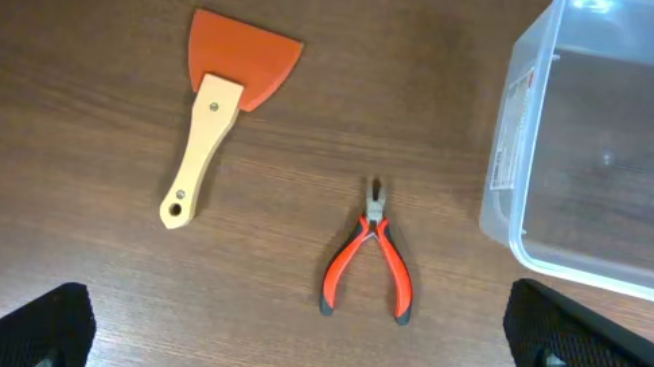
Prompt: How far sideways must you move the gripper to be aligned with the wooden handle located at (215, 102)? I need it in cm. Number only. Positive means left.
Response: +7.1

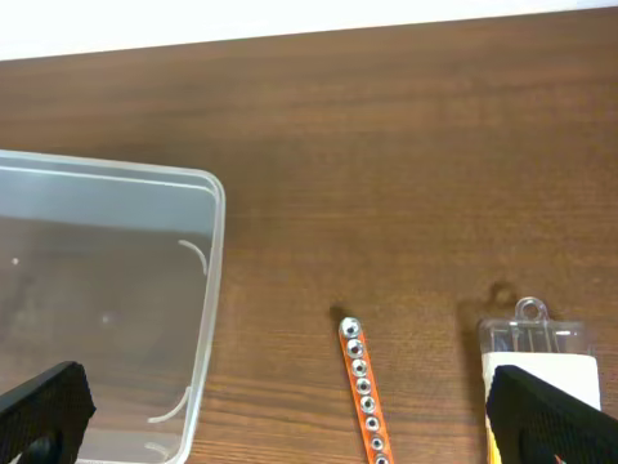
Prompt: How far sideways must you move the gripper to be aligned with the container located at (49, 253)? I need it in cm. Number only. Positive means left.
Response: +23.3

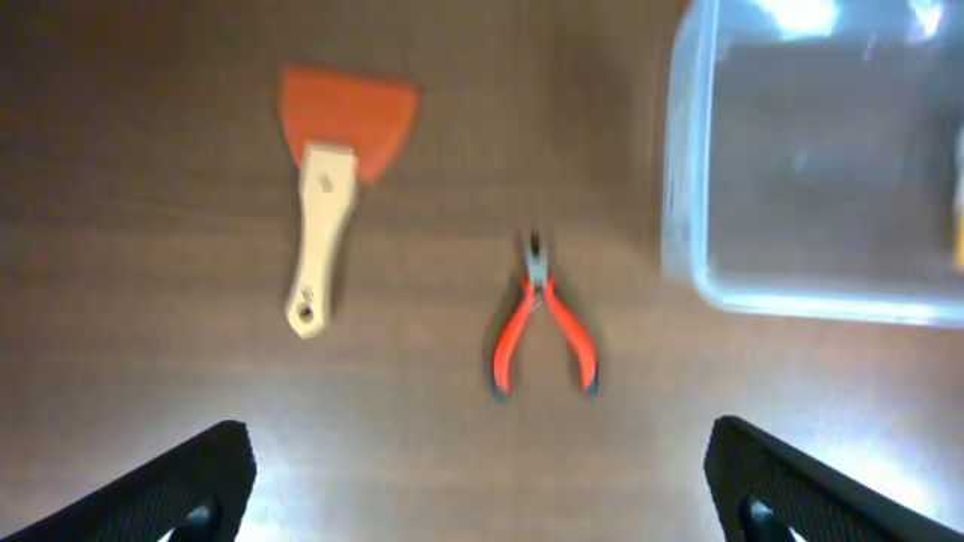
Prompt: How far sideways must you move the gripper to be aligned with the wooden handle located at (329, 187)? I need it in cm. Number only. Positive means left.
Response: +10.3

